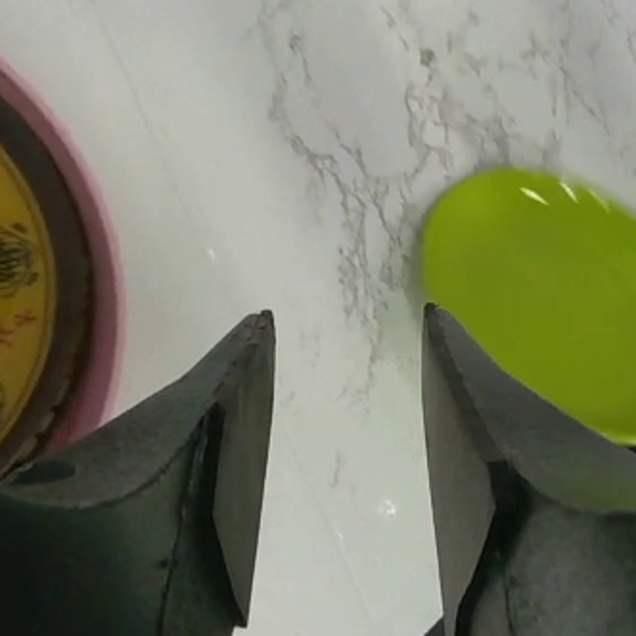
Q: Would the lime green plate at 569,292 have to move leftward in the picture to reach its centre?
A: Yes
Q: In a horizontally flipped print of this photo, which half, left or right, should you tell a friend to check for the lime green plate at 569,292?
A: Left
